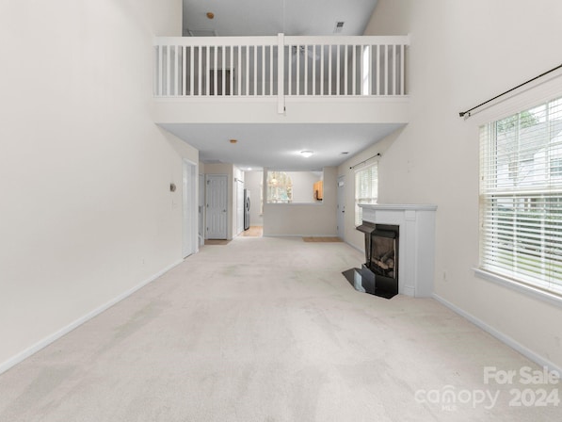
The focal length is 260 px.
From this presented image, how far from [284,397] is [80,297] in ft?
6.73

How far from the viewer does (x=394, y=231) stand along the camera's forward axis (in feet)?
10.5

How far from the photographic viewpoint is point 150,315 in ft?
8.29

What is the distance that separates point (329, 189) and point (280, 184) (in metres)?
3.55

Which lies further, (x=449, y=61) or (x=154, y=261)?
(x=154, y=261)

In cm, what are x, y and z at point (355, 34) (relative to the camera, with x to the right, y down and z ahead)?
(164, -391, 576)

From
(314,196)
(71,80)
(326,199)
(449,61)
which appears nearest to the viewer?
(71,80)

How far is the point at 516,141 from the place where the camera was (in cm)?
200

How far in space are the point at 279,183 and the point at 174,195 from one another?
295 inches

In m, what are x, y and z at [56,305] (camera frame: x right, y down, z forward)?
(-1.81, 0.77, 2.09)

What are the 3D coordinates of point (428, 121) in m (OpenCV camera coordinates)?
(1.76, -1.07, 3.11)

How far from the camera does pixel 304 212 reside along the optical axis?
8.69 meters

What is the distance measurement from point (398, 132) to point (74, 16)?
4015 mm

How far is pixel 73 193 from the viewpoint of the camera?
2.25m

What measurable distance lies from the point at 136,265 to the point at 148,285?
1.11 ft

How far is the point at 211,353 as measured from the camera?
6.15 feet

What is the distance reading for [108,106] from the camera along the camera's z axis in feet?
8.87

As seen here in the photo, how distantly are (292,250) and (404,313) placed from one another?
3682 mm

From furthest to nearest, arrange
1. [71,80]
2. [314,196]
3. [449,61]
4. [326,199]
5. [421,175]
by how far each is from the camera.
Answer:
1. [314,196]
2. [326,199]
3. [421,175]
4. [449,61]
5. [71,80]

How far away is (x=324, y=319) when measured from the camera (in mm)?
2440

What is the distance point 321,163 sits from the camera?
24.8 ft

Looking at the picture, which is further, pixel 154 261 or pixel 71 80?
pixel 154 261
